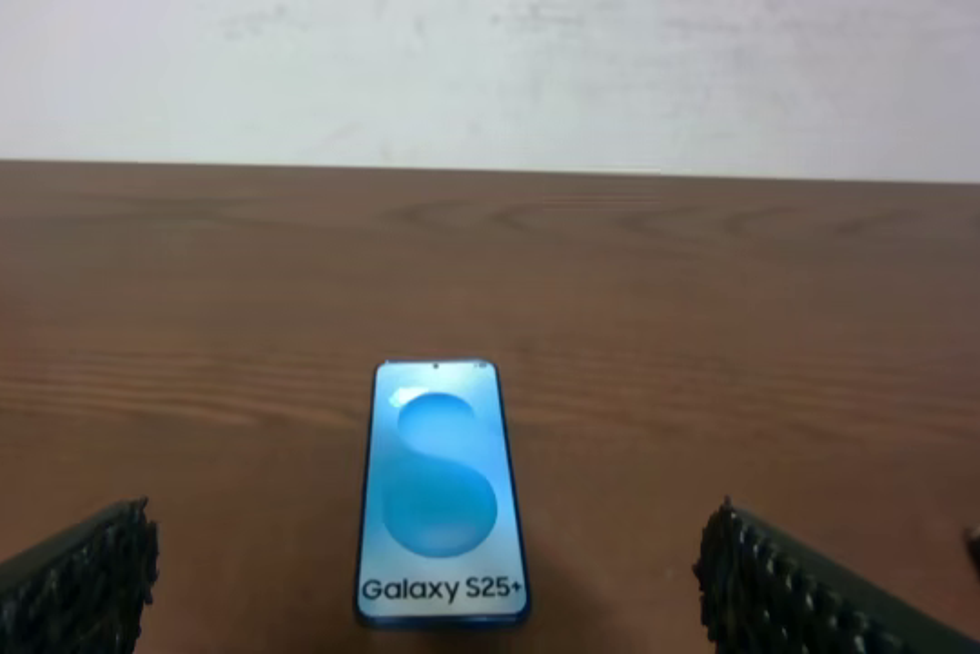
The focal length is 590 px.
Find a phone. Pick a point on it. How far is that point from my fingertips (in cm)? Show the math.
Where the fingertips would meet: at (427, 536), depth ≈ 9.5 cm
Phone: at (441, 574), depth ≈ 25.5 cm
Ahead = object depth − fingertip depth = 25.5 − 9.5 = 16.0 cm
Right of the fingertips ≈ 0.4 cm
Down from the fingertips ≈ 7.3 cm
Straight-line distance = √(ahead² + right² + down²) = √(16.0² + 0.4² + 7.3²) = 17.6 cm
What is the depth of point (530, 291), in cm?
43.4
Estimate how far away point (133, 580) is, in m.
0.089
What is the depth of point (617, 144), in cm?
57.4
